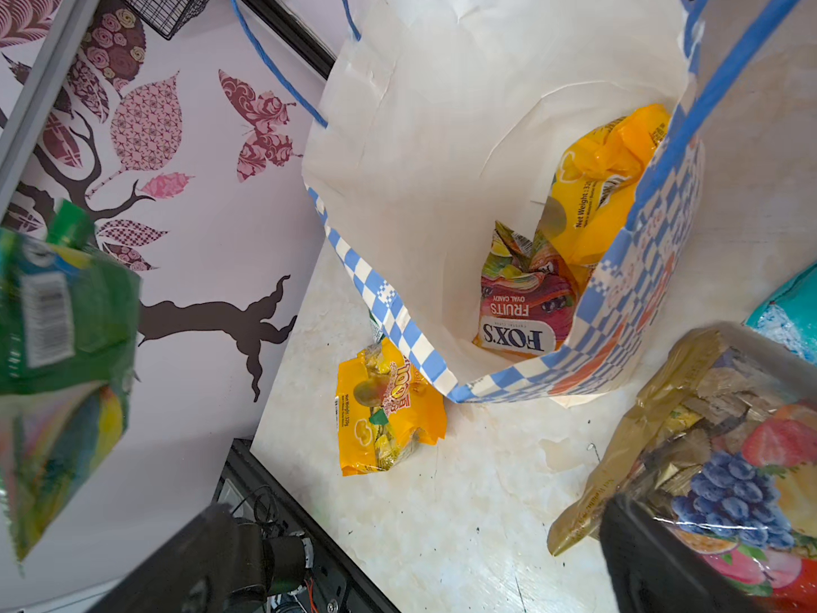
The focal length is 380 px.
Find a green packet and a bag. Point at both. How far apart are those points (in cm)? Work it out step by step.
Green packet: at (50, 331), depth ≈ 16.6 cm
Bag: at (448, 97), depth ≈ 38.2 cm
Gap in the image plane ≈ 28.1 cm
Depth gap = 38.2 - 16.6 = 21.6 cm
Total distance = √(gap in the image plane² + depth gap²) = √(28.1² + 21.6²) = 35.4 cm
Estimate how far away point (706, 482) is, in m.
0.236
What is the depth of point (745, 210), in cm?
33.4
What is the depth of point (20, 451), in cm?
16.2
